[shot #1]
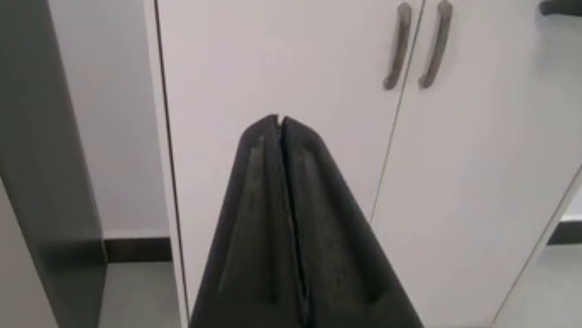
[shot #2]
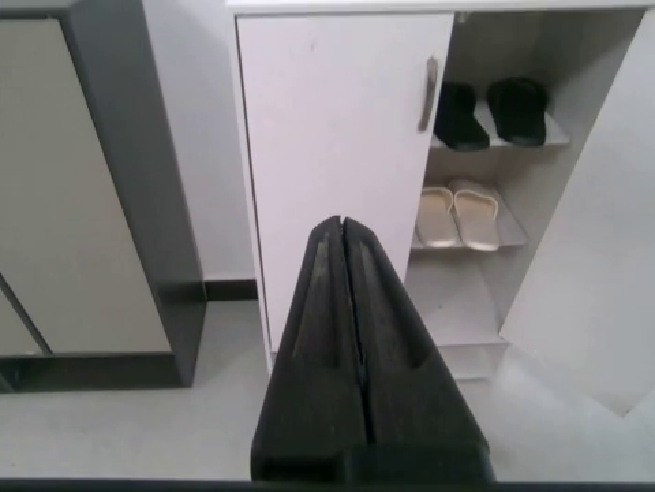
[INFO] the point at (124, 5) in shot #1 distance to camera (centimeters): 75.5
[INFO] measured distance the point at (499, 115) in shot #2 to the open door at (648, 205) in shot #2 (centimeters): 23.9
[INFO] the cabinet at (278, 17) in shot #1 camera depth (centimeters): 52.7
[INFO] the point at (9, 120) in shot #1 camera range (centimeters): 59.6
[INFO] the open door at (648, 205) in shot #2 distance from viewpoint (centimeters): 60.7
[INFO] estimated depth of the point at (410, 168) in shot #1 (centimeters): 68.8
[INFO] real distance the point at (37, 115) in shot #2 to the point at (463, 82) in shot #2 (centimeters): 67.3
